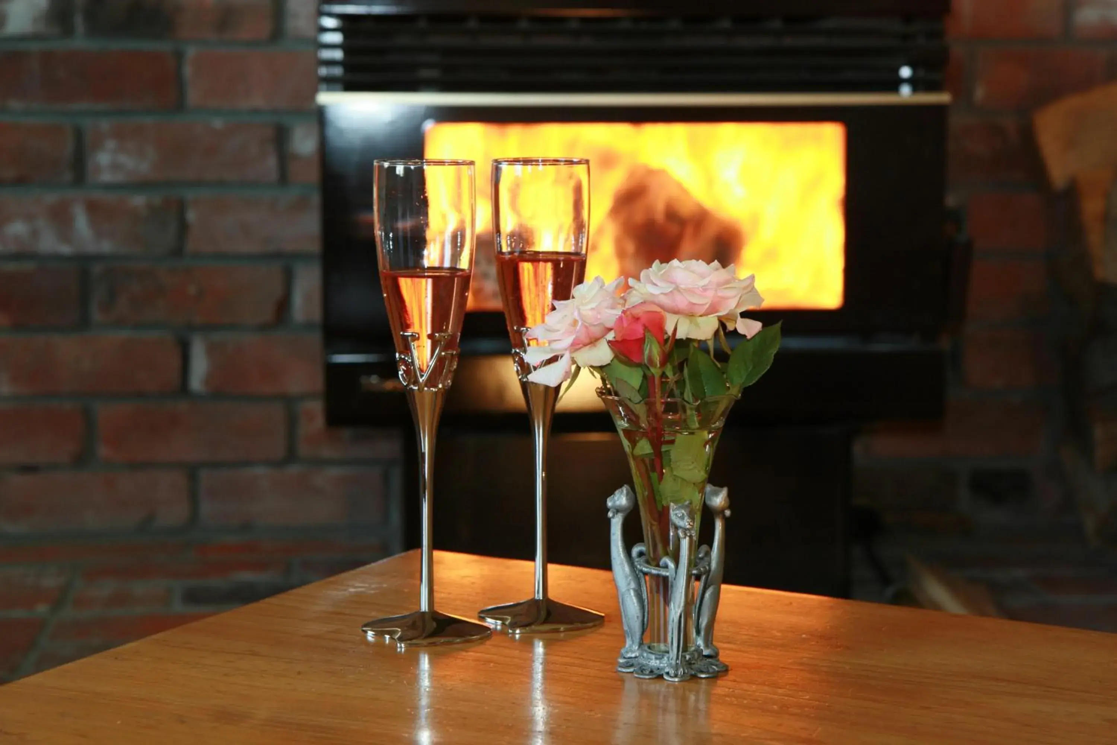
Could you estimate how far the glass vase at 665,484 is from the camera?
3.6ft.
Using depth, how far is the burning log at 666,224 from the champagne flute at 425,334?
2.7ft.
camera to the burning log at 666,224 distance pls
6.5ft.
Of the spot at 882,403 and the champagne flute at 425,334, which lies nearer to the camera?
The champagne flute at 425,334.
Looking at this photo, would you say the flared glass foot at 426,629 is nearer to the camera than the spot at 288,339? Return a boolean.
True
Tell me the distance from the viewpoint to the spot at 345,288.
6.5ft.
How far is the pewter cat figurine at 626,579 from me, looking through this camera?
3.7ft.
